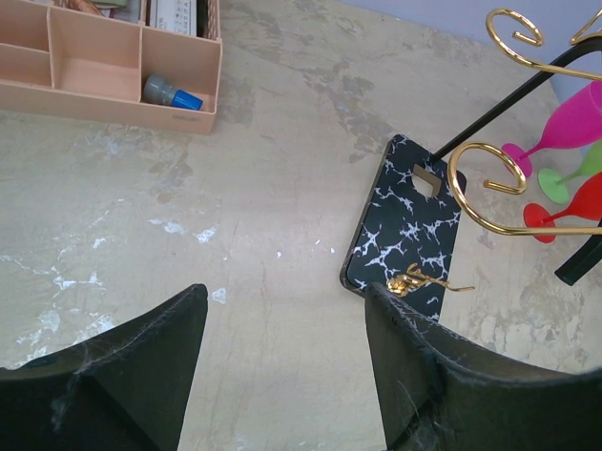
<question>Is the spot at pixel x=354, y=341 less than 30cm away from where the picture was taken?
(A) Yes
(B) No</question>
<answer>B</answer>
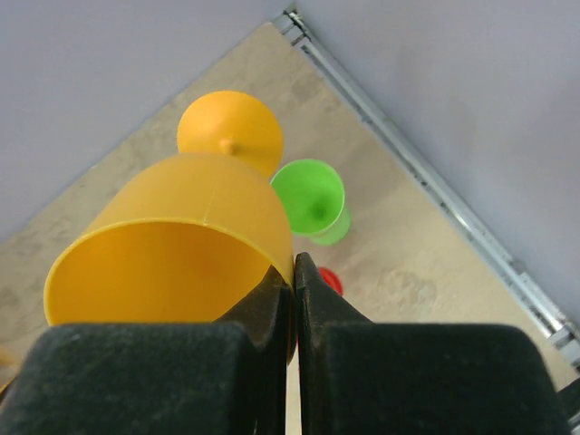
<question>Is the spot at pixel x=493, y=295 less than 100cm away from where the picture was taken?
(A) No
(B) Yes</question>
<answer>B</answer>
